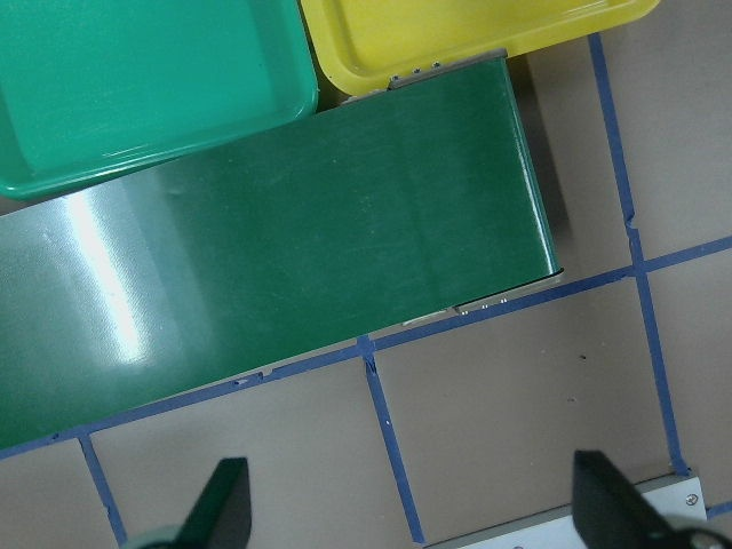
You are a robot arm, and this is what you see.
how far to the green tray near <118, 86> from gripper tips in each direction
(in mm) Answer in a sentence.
Along the gripper's own axes, the green tray near <118, 86> is offset from the fingertips by 201mm to the left, 172mm up and 259mm forward.
